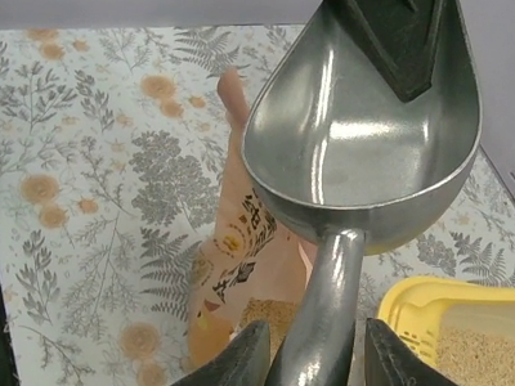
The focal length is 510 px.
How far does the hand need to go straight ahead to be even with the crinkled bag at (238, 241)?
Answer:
9.4 in from the fingertips.
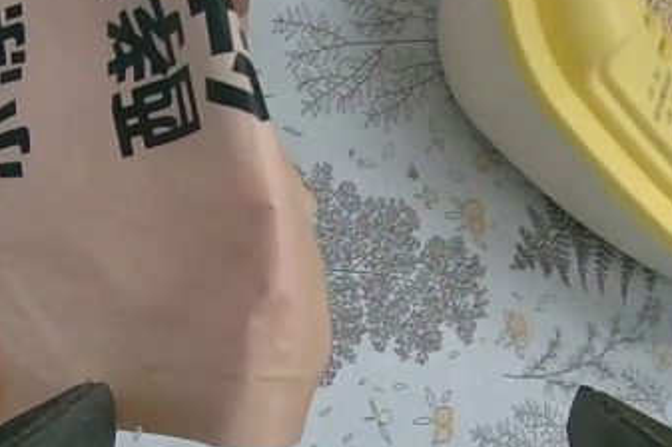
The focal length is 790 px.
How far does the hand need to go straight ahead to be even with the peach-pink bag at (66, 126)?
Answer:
1.3 in from the fingertips.
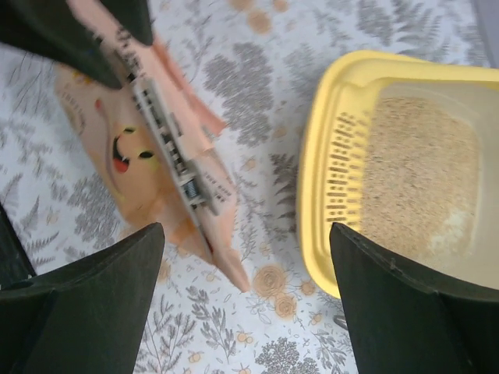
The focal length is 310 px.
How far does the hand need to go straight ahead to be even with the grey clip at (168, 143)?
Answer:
3.0 in from the fingertips.
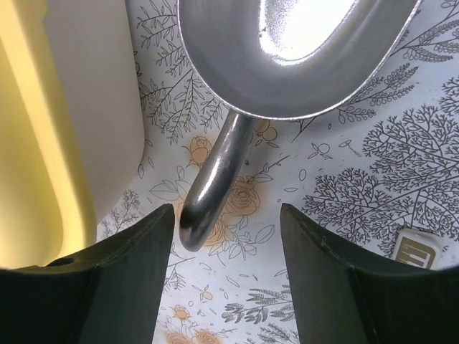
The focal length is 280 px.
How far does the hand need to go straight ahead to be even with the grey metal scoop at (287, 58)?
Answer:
1.9 in from the fingertips.
